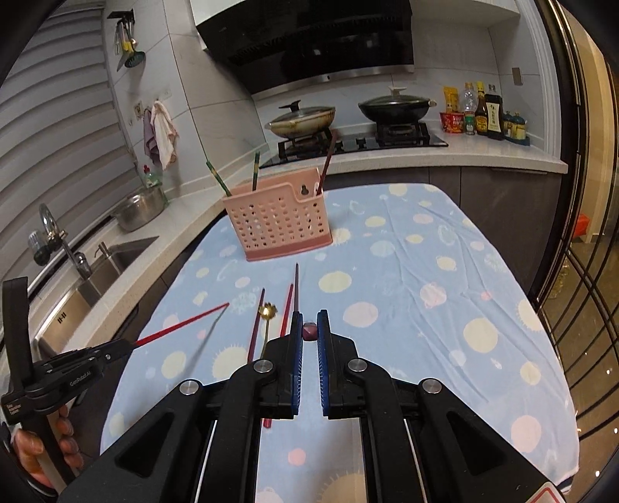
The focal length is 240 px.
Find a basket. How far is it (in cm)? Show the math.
Location: (279, 221)
Opposite edges: (232, 224), (325, 206)
Size in the image = sqrt((325 - 232)^2 + (224 - 206)^2) = 95 px
True size: about 18.0 cm
Depth = focal length * true size / size in the image = 240 * 18.0 / 95 = 45.5 cm
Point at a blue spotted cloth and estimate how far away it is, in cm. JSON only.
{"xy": [426, 271], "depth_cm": 35.4}
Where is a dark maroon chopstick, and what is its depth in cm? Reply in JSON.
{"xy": [310, 332], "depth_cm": 12.2}
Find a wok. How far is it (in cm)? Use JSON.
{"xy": [395, 106], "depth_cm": 73.3}
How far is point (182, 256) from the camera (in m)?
0.59
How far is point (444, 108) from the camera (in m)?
0.94
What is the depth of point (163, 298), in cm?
45.2
